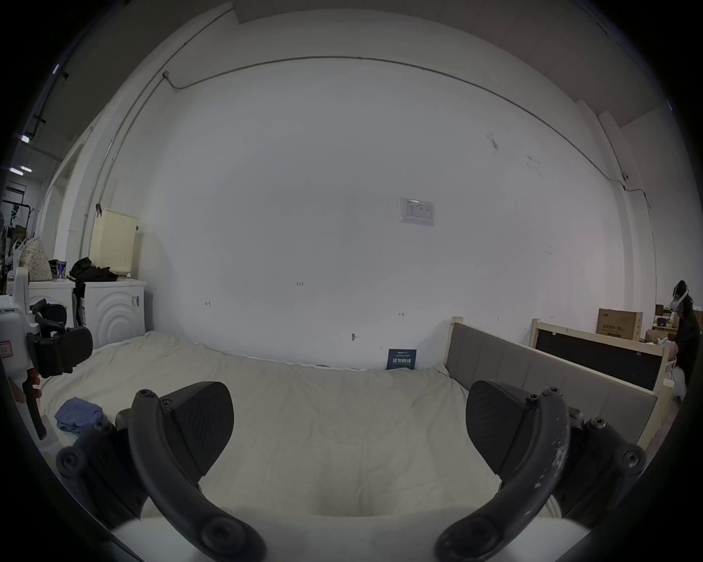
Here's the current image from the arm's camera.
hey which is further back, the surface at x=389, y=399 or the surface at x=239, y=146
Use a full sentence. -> Of the surface at x=389, y=399 and the surface at x=239, y=146, the one with the larger depth is the surface at x=239, y=146.
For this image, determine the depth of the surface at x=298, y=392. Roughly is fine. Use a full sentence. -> The surface at x=298, y=392 lies at roughly 77 centimeters from the camera.
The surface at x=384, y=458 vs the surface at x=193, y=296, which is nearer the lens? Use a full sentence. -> Of the surface at x=193, y=296 and the surface at x=384, y=458, the one nearer the lens is the surface at x=384, y=458.
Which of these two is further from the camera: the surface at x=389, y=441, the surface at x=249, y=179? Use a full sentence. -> Of the surface at x=389, y=441 and the surface at x=249, y=179, the one with the larger depth is the surface at x=249, y=179.
